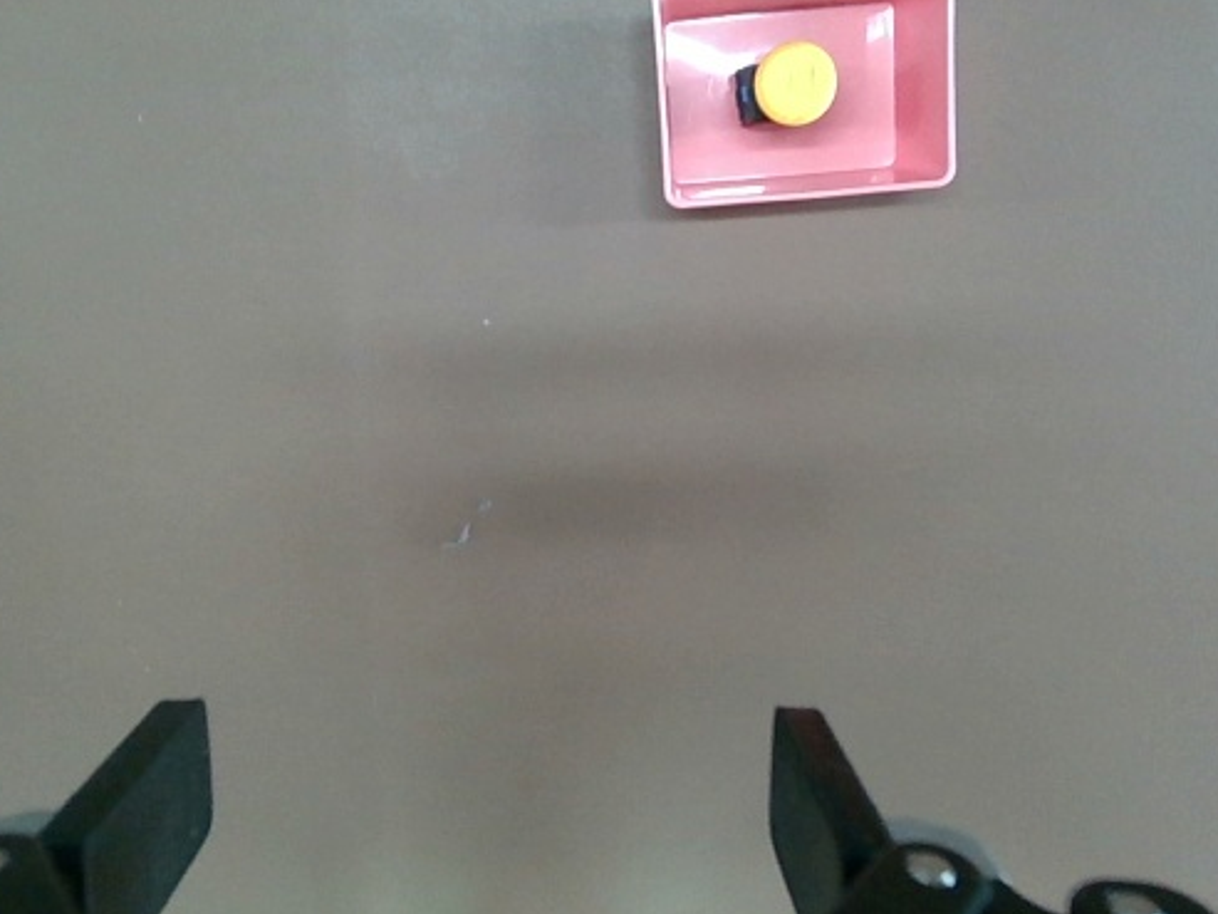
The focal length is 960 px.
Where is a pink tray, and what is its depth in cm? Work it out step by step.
Position in the image: (880, 13)
Opposite edges: (659, 93), (951, 71)
Size in the image = √((951 - 659)² + (93 - 71)²) = 293 px
Actual size ≈ 15.3 cm
Distance from the camera = focal length × actual size / size in the image = 960 × 15.3 / 293 = 50.1 cm
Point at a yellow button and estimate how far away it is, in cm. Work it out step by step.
Position in the image: (795, 80)
Opposite edges: (753, 84), (835, 84)
Size in the image = 835 - 753 = 82 px
Actual size ≈ 3.9 cm
Distance from the camera = focal length × actual size / size in the image = 960 × 3.9 / 82 = 45.7 cm
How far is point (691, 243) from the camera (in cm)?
55.6
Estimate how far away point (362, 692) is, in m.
0.621
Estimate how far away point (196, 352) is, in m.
0.578
